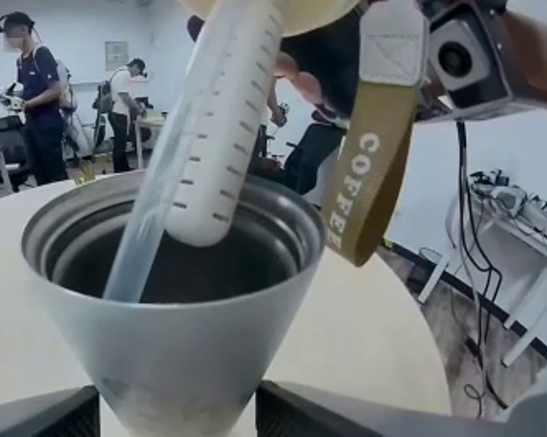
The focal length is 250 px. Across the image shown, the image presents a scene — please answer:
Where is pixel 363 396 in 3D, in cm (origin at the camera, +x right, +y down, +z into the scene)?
(9.2, 15.1, 19.8)

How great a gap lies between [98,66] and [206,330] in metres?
5.321

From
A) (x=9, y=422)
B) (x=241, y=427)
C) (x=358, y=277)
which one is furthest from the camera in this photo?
(x=358, y=277)

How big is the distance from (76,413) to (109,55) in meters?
5.434

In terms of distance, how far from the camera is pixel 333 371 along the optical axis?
217mm

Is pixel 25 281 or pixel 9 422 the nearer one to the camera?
pixel 9 422

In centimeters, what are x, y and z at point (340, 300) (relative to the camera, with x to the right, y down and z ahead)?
(8.8, 10.1, 31.9)

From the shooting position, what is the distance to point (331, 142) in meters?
2.423

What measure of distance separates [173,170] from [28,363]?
0.788 ft

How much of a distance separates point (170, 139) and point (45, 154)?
225.7cm

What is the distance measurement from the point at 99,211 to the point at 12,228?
50.4 cm

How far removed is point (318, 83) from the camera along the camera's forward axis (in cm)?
13.8

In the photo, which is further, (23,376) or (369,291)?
(369,291)

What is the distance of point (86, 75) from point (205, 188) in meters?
5.190

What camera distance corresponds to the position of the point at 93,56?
335.2cm

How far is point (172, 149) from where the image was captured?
0.077 meters

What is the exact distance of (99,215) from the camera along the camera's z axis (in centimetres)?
7.9

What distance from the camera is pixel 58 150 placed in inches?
60.08

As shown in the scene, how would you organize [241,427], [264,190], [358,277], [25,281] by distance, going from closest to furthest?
1. [264,190]
2. [241,427]
3. [25,281]
4. [358,277]

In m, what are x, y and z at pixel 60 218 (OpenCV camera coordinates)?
(-0.069, -0.003, 0.062)

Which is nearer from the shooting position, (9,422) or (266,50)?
(9,422)

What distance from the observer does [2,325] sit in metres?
0.145

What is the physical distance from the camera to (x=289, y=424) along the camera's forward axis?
0.067 meters
